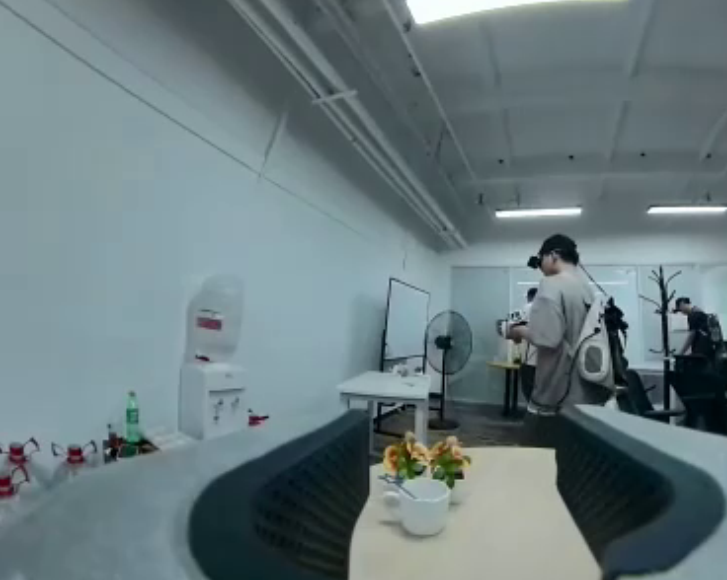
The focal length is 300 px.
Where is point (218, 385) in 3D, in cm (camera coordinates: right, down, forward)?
(-80.7, 51.3, 165.5)

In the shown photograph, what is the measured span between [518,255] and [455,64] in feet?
10.856

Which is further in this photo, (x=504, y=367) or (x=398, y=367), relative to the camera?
(x=504, y=367)

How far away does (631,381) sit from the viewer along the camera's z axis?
1526mm

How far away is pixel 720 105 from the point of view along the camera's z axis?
1.372 metres

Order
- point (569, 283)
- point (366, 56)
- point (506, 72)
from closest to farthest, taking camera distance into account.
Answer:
point (569, 283) < point (366, 56) < point (506, 72)

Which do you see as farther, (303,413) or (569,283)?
(303,413)

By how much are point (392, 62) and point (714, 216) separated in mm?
5714

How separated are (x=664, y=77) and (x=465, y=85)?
86.74 inches

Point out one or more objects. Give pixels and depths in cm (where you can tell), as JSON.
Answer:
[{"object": "person", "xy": [567, 332], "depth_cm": 112.2}, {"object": "cup", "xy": [421, 509], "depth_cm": 50.2}, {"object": "water dispenser", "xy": [216, 363]}]

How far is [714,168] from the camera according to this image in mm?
2068

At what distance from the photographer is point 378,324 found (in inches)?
142.36

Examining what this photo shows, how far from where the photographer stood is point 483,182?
4.027 m

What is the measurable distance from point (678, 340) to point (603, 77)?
163.64 inches

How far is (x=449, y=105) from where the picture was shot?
113.11 inches

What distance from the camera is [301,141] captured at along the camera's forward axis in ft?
8.072

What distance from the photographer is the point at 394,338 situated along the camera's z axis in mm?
3281

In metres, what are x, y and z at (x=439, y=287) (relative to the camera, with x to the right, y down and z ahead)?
(1.286, -0.045, 5.044)
